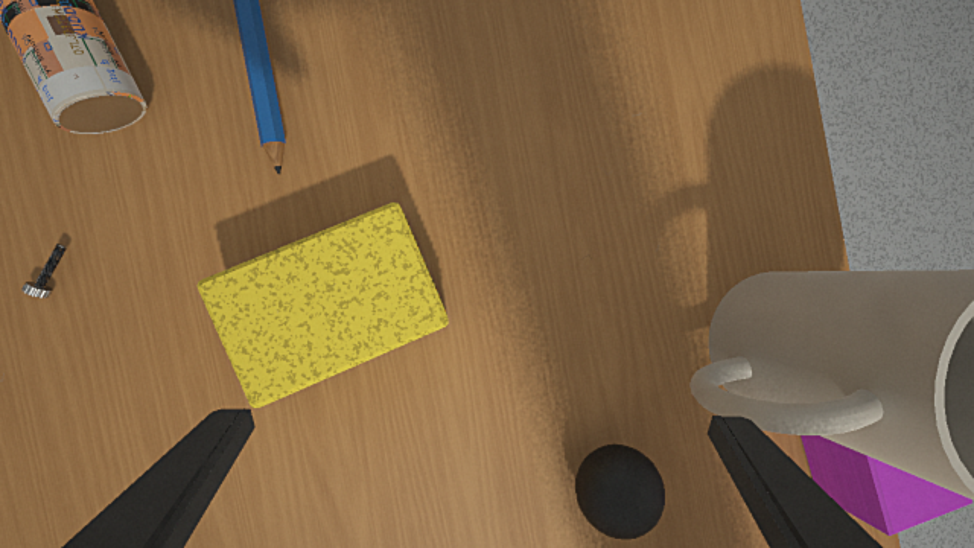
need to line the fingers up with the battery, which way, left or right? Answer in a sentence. The side of the gripper that the battery is on is the left.
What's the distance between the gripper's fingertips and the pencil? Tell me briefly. Distance from the fingertips to the pencil: 7.6 inches.
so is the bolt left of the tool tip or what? Yes
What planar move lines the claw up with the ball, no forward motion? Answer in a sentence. Centering the claw on the ball means moving it 2.2 inches right and 4.0 inches down.
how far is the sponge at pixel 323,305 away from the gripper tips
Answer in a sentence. The gap between the jaw tips and the sponge at pixel 323,305 is about 4.7 inches.
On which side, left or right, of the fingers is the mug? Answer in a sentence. Aligning the TCP with the mug requires a shift to the right.
